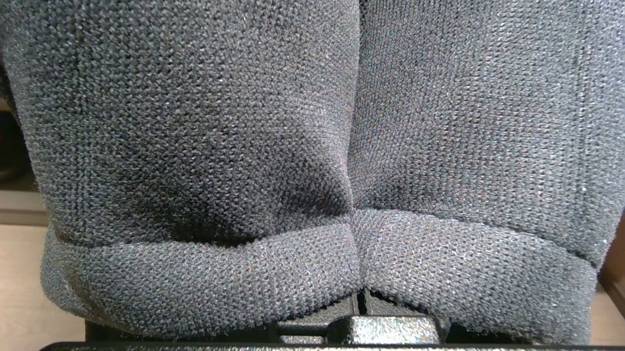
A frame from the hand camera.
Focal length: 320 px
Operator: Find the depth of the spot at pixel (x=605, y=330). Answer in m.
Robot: 0.761
